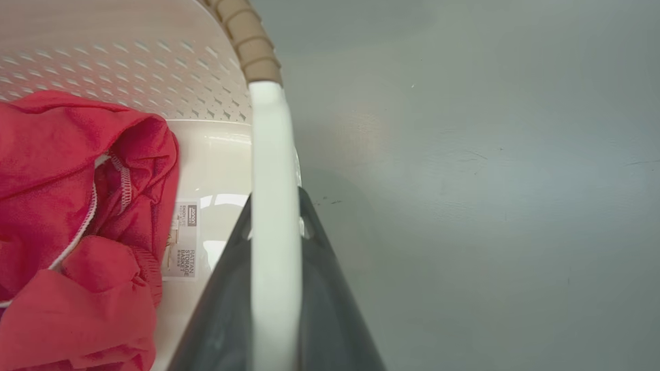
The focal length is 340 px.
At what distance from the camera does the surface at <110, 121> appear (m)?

0.186 m.

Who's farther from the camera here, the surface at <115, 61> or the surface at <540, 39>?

The surface at <540, 39>.

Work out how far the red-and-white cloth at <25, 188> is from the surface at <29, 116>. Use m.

0.040 m.

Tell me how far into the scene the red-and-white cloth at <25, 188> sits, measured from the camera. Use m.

0.161 m.

